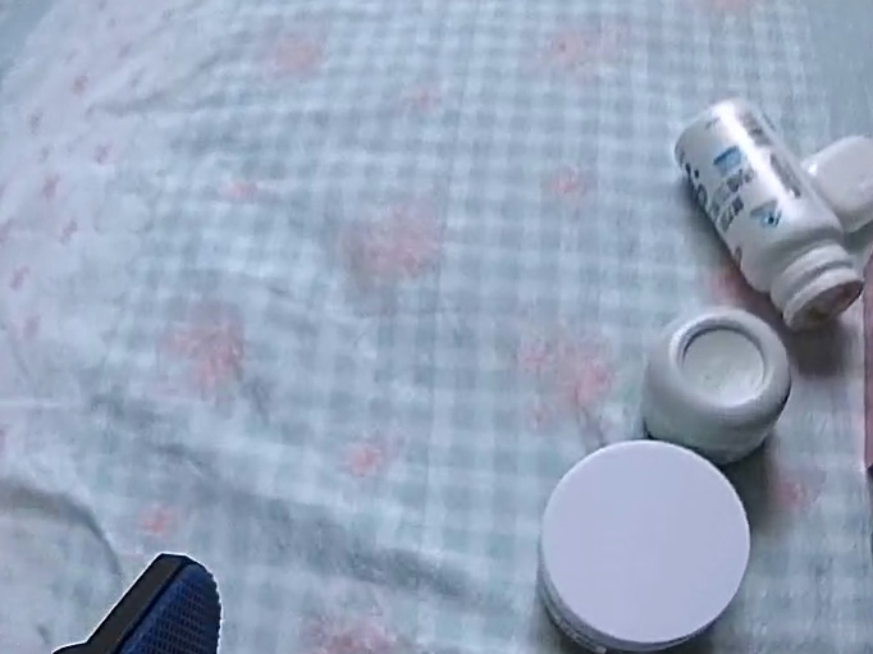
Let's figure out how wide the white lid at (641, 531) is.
The width of the white lid at (641, 531) is 6.8 cm.
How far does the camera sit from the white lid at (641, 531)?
From where the picture was taken, the white lid at (641, 531) is about 24.8 cm away.
